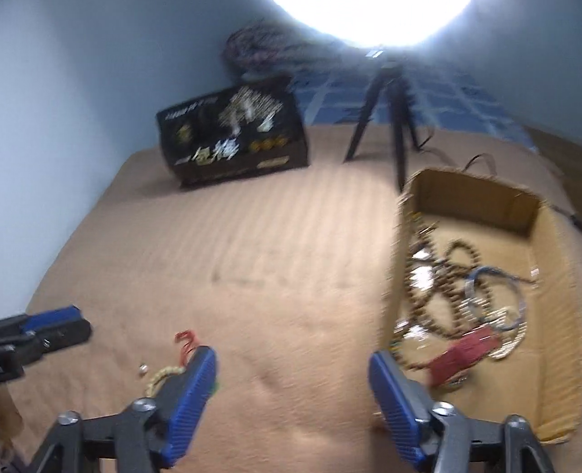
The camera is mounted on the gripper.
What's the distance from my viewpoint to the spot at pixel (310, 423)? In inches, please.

The depth is 7.4 inches.

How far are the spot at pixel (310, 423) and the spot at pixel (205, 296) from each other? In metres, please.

0.182 metres

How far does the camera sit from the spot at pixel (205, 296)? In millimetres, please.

Roughly 304 millimetres from the viewpoint.

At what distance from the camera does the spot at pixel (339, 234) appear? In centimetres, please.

Approximately 32.8 centimetres.

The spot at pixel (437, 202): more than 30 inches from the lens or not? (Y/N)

N.

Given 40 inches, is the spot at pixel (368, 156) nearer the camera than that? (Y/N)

Y.

